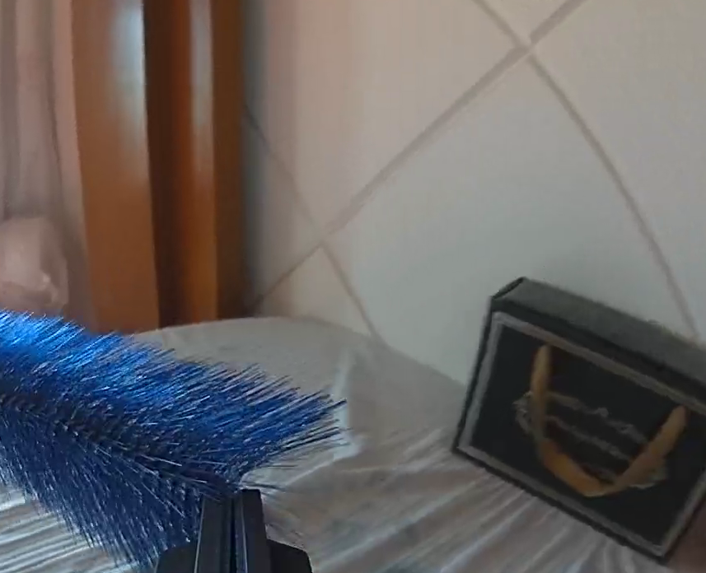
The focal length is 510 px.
If I drew a straight line from the point at (314,328) to the point at (572,111), how long would it be (metres)?
0.49
I'd like the distance from the camera to the point at (58,26). (Unit: metres)
1.25
Is distance camera to the point at (26,449) smaller than 0.08 m? (Y/N)
N
How far away does the point at (433,286) sit from the point where this was shot (metres)?
0.67
Determine whether the point at (314,328) is positioned farther from the camera than the point at (572,111). (Y/N)
Y
Is it more than 0.6 m from the camera to the point at (260,194)? (Y/N)
Y
what is distance of the point at (120,211) to the camera
(Unit: metres)
0.86
